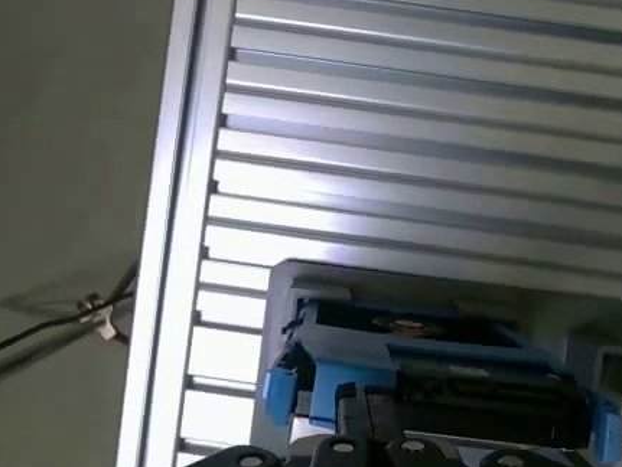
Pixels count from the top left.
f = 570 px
The range from the camera to the spot at 601,410 is 180 mm.
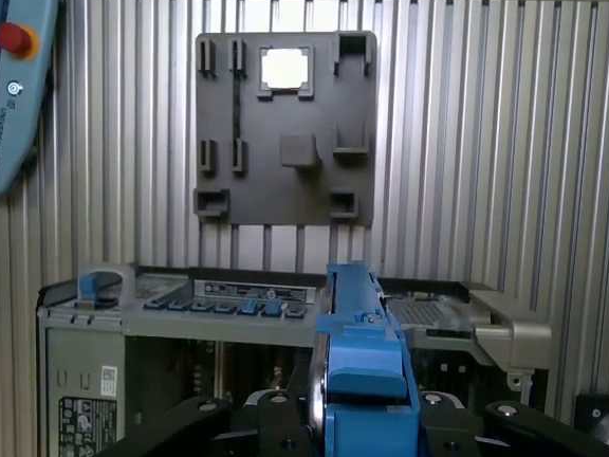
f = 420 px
The range from the camera to the teach pendant at 10,80 is 467 mm.
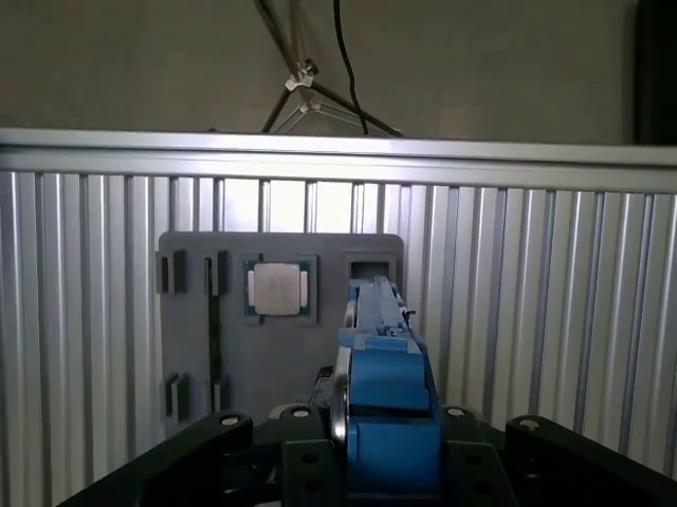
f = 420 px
The range from the camera to the small square silver chip at 277,287 is 335 mm.
